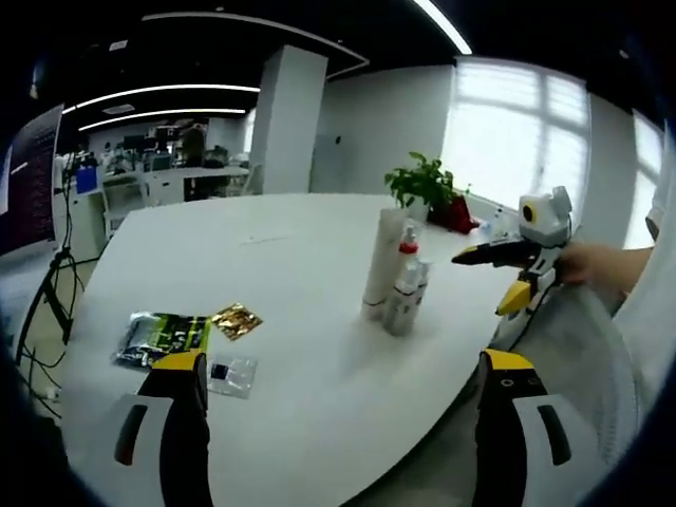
Query: How far away does the green-black packet at pixel (160, 337) sit from the point where this was shot in millimeters?
Result: 232 millimeters
Query: Going by depth from the camera, is the white round table at pixel (286, 275) the nearer one relative to the tall white tube at pixel (380, 259)? True or false?
Result: False
Query: Find the distance between the red collar at pixel (409, 248) and the camera. (in millimeters)
Result: 350 millimeters
Query: Which is nearer to the camera, would you say: the potted plant at pixel (425, 185) or point (212, 144)?
Result: The potted plant at pixel (425, 185)
